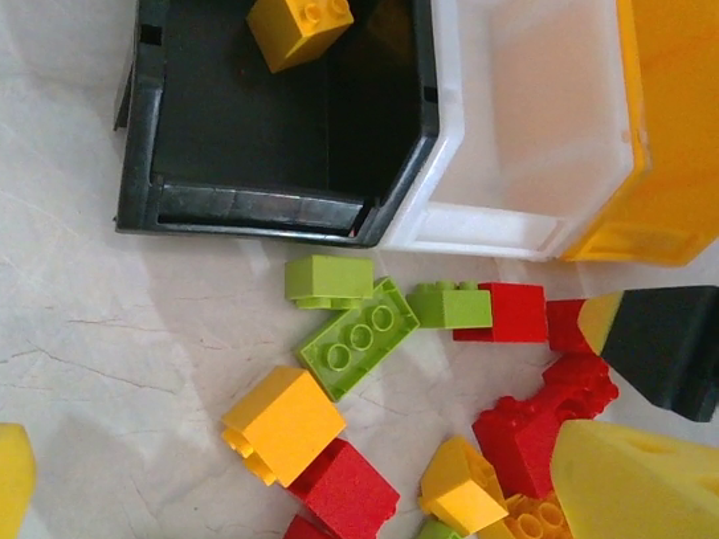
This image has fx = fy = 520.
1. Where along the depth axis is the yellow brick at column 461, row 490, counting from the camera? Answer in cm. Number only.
25.4
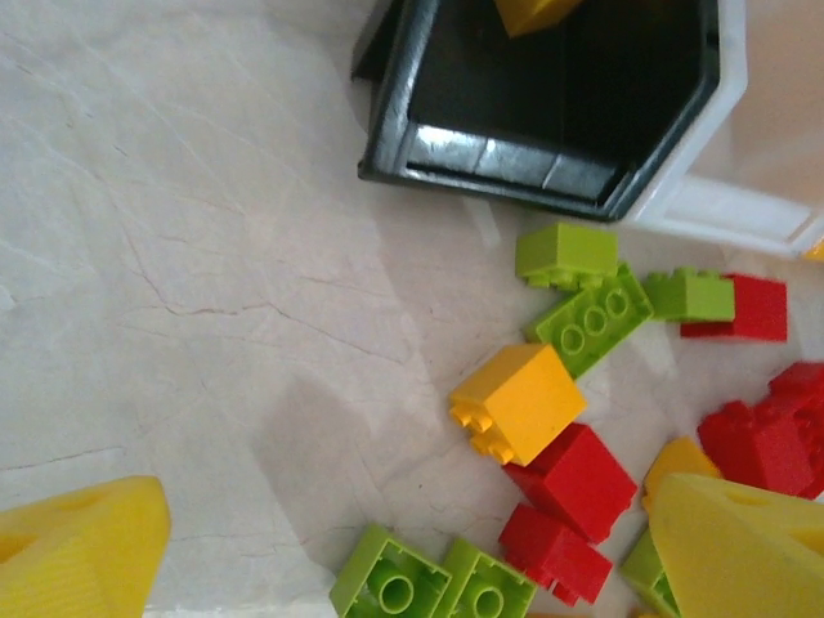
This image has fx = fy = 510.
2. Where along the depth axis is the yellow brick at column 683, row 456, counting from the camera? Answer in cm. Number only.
24.6
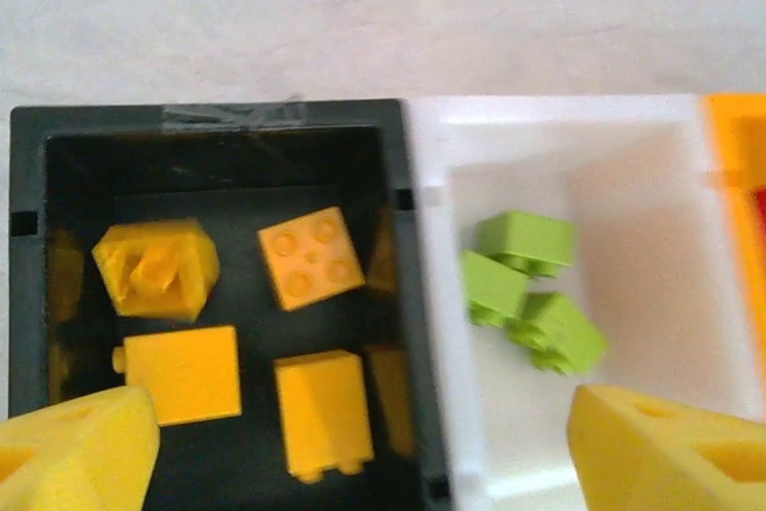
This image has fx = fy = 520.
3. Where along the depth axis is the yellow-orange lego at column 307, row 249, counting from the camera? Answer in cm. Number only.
19.7
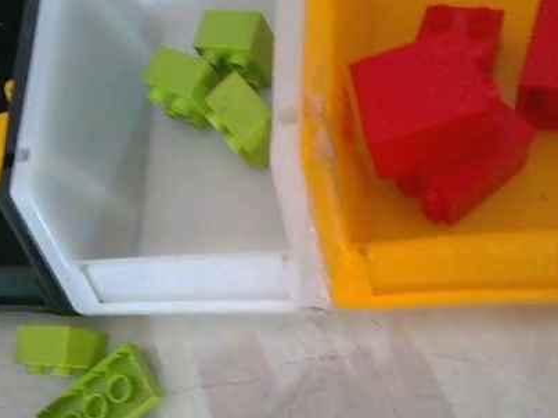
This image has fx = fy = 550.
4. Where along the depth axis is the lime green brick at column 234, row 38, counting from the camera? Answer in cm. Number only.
24.8
